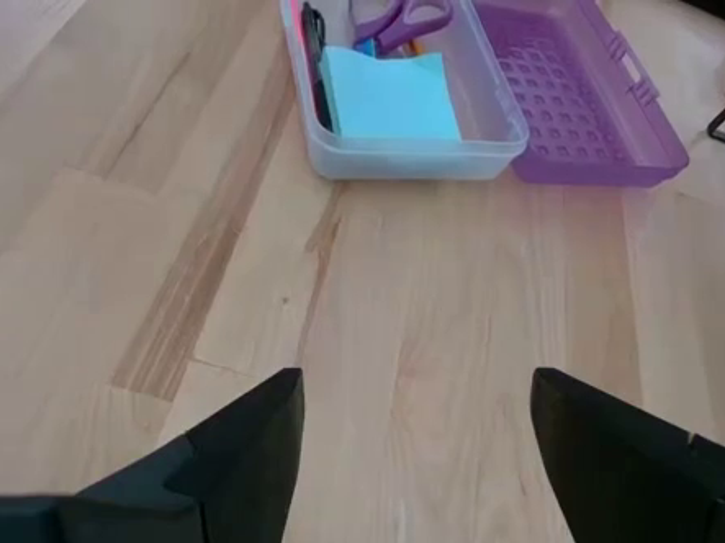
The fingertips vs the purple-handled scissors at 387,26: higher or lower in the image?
The fingertips are lower in the image.
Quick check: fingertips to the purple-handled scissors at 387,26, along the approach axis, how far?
Around 11.8 inches forward.
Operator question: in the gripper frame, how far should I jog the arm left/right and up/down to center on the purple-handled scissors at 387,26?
Go 0.1 inches right and 4.0 inches up.
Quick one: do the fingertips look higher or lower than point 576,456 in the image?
The fingertips are higher in the image.
